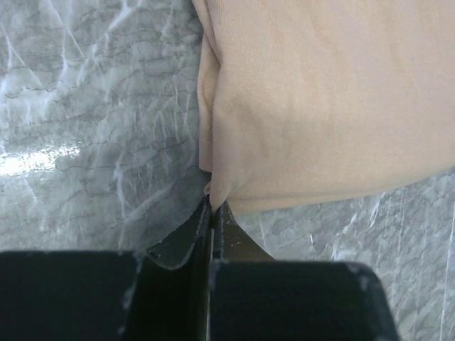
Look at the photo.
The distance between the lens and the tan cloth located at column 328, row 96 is 16.6 centimeters.
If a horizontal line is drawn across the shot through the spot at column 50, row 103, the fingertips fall below it.
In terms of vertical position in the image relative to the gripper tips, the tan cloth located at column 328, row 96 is further up.
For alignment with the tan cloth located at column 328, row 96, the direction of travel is right.
